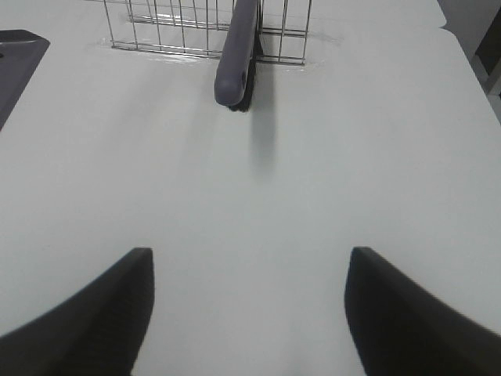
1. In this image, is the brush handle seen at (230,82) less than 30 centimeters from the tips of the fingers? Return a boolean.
true
